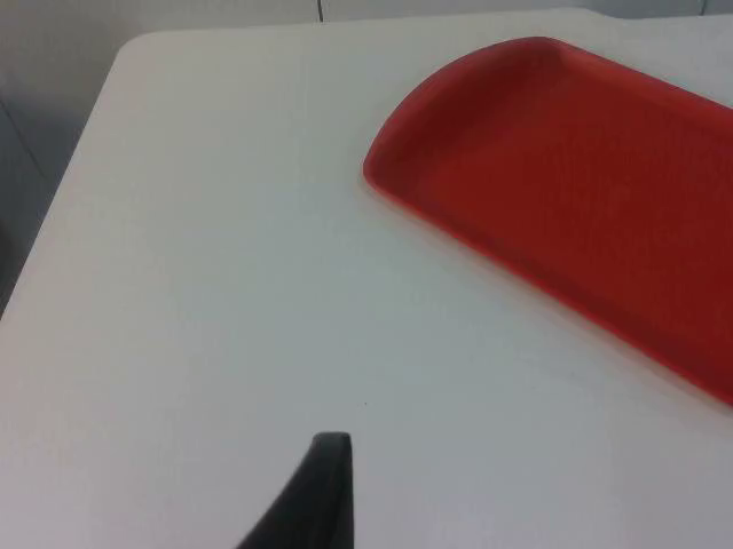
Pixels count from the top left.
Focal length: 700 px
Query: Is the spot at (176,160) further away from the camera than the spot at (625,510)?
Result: Yes.
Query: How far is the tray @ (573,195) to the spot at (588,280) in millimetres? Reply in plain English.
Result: Roughly 87 mm.
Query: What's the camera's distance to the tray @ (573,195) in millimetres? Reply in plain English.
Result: That's 548 mm.
